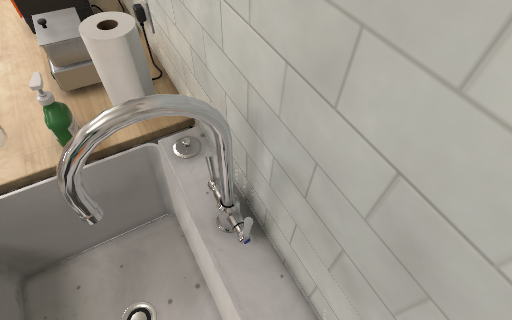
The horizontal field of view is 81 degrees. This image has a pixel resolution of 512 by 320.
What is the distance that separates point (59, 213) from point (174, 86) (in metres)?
0.44

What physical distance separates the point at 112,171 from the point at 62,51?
0.33 meters

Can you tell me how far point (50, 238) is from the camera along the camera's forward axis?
2.533 ft

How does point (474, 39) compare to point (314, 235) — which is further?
point (314, 235)

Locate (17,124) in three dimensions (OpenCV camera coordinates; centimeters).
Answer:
(-59.5, -8.9, 74.9)

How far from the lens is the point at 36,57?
0.92 m

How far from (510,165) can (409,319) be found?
192 mm

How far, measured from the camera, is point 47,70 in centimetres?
88.0

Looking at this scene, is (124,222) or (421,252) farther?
(124,222)

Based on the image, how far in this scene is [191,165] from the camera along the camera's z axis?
69.3 centimetres

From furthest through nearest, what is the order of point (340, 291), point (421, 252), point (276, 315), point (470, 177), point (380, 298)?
1. point (276, 315)
2. point (340, 291)
3. point (380, 298)
4. point (421, 252)
5. point (470, 177)

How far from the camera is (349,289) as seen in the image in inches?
14.23

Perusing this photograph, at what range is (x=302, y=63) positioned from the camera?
0.27 meters

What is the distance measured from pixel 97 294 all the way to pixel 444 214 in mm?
883

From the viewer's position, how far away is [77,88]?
32.98 inches

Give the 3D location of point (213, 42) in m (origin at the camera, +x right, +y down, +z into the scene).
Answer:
(-0.064, -0.176, 0.450)

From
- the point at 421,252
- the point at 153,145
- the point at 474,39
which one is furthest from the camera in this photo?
the point at 153,145

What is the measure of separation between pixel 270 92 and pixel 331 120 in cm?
10.6

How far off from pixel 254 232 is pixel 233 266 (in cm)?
7.8

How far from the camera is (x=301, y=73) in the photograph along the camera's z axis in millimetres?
278

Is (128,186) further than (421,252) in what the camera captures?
Yes

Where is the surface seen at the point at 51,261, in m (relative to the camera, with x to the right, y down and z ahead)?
(-0.567, 0.282, 0.833)

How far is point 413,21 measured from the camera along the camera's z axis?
0.16 m
